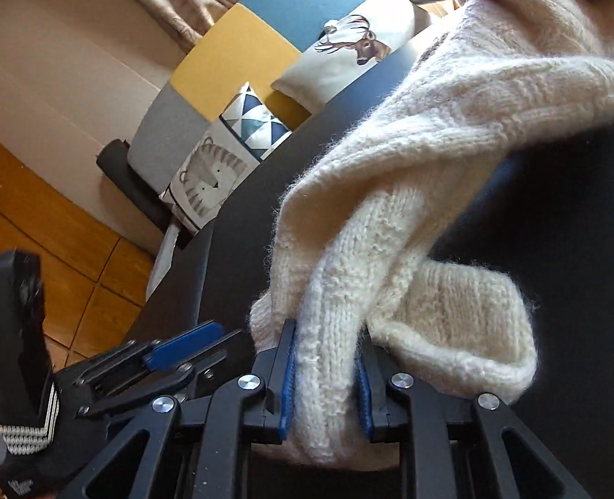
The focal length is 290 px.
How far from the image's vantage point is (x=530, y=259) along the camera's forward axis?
103mm

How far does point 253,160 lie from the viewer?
80.8cm

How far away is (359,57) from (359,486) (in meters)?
0.818

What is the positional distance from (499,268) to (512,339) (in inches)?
2.00

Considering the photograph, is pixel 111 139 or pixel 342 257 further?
pixel 111 139

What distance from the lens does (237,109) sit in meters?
0.776

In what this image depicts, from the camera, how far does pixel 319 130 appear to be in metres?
0.362

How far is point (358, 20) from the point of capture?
0.612m

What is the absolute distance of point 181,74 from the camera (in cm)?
79.5

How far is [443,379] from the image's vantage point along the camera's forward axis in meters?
0.080

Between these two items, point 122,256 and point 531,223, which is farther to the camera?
point 122,256

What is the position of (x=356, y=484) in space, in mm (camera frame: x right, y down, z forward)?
(23, 117, 105)

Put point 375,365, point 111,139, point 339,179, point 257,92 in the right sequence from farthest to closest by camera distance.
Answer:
point 111,139 → point 257,92 → point 339,179 → point 375,365

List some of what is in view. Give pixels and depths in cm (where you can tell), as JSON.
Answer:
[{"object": "black tabletop", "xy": [581, 240]}, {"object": "tiger cushion", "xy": [207, 175], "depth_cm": 85.6}, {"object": "triangle-patterned cushion", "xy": [257, 117], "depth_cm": 78.2}, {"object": "cream knitted sweater", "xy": [442, 166], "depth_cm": 8.8}, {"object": "deer cushion", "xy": [353, 52], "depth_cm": 62.2}]

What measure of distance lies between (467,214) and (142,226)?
5.267ft

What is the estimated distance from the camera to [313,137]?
362 mm

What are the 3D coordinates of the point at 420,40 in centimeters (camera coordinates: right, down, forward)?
(15.9, -30.5, 30.8)

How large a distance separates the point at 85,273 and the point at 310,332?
145.2 centimetres
